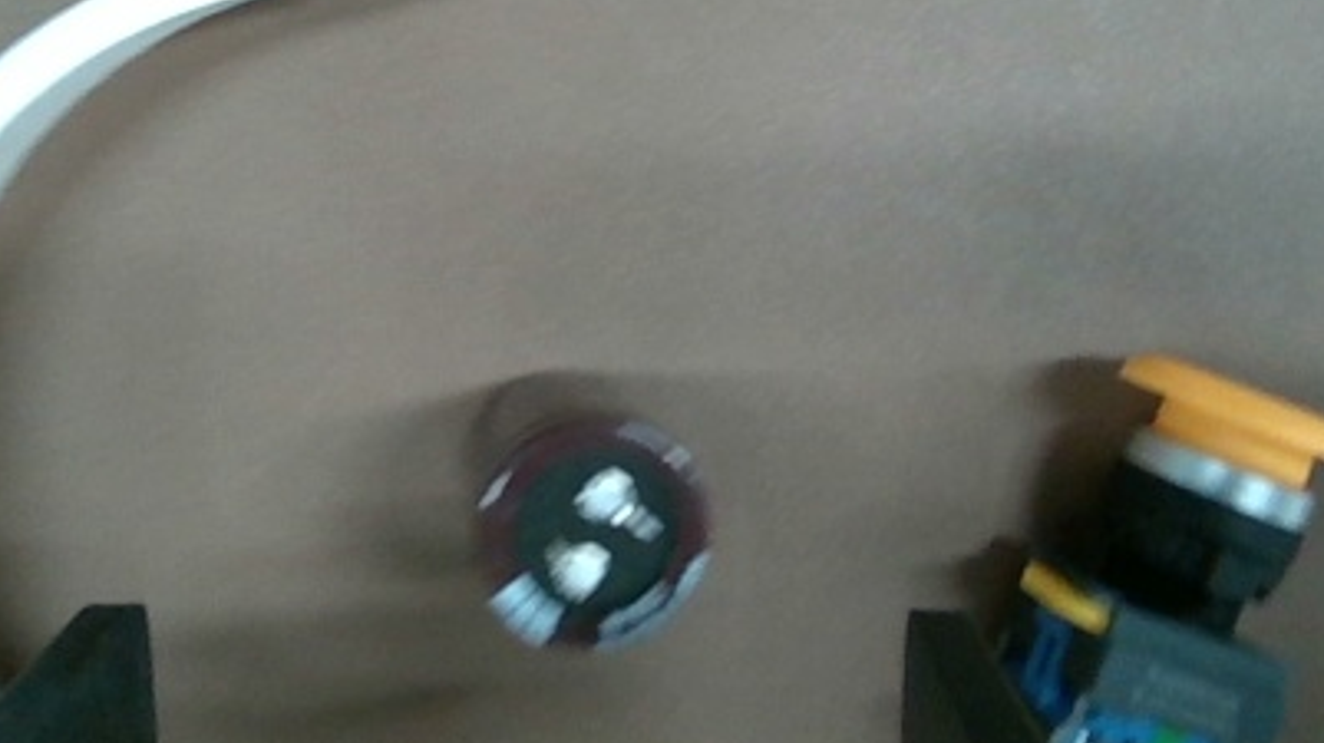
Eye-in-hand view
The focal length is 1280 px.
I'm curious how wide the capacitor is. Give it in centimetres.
2.9
